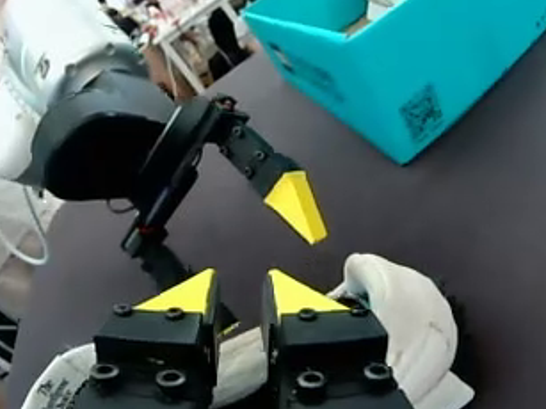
the shoe at (404, 320) to the point at (383, 31) dist: 21.9 cm.
distance from camera to the shoe at (404, 320): 14.9 cm.
far object the point at (114, 40) vs the point at (98, 271): The point at (98, 271).
distance from camera to the point at (383, 31): 26.3 cm.
the point at (486, 251) z-depth: 24.6 cm.
camera range to the point at (217, 224): 45.4 cm.
est. distance the point at (24, 25) to the point at (98, 271): 38.8 cm.
